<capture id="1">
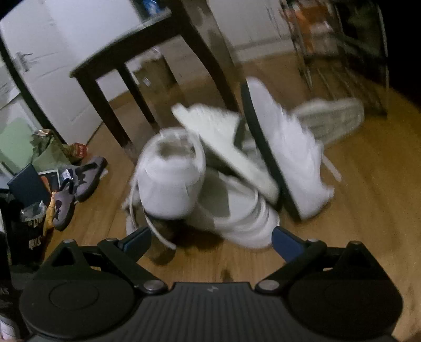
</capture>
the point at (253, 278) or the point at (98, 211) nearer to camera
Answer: That would be the point at (253, 278).
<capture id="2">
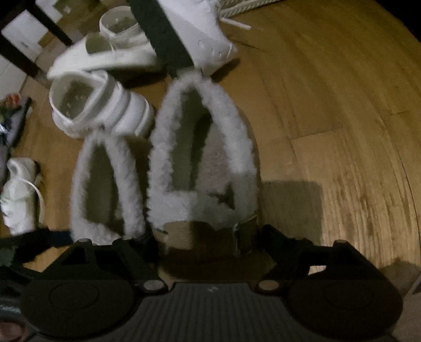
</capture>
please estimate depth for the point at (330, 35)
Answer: It's about 218 mm away.
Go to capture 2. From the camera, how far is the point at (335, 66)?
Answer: 206 mm, roughly.
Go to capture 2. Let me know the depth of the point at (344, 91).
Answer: Estimated at 196 mm.
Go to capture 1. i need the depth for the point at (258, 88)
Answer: It's roughly 284 mm from the lens.
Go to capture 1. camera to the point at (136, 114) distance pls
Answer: About 1266 mm from the camera.
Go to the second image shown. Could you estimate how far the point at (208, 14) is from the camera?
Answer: Around 177 mm.
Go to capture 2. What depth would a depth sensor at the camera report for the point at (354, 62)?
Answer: 198 mm.
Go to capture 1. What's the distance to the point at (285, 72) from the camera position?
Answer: The camera is 876 mm from the point at (285, 72).
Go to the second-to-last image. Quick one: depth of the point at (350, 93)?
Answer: 543 mm.
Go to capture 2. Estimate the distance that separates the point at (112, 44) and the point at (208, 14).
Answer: Somewhere around 183 mm.
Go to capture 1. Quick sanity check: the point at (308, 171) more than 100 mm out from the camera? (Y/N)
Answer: Y.
